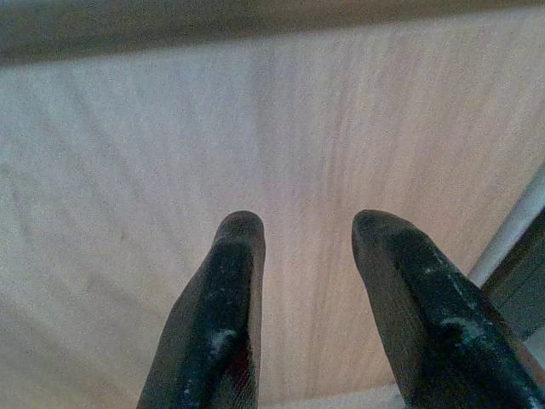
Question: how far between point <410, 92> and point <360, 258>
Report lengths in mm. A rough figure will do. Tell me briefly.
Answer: Somewhere around 82 millimeters.

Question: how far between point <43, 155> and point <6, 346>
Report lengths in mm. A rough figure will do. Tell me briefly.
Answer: Somewhere around 189 millimeters.

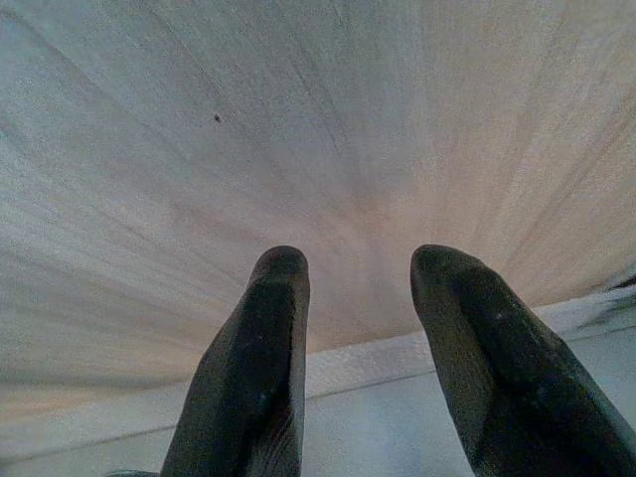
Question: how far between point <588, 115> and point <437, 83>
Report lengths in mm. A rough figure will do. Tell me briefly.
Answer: Somewhere around 57 millimeters.

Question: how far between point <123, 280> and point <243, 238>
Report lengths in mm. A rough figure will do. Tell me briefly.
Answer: Somewhere around 59 millimeters.

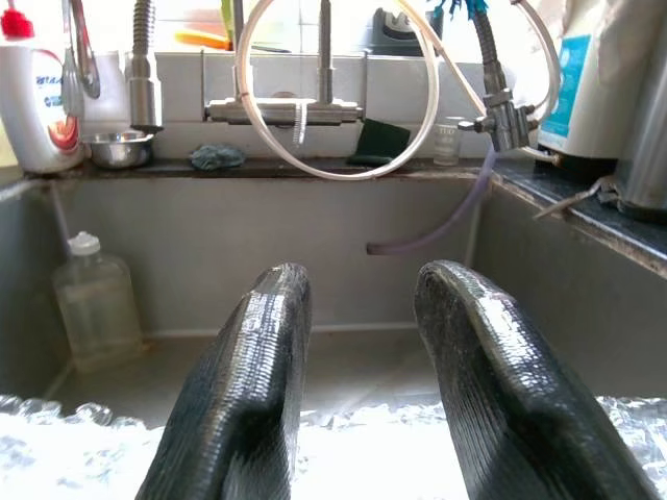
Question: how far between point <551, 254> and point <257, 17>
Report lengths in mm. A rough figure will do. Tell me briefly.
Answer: Somewhere around 391 millimeters.

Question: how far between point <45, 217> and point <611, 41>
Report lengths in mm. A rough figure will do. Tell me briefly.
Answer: Somewhere around 605 millimeters.

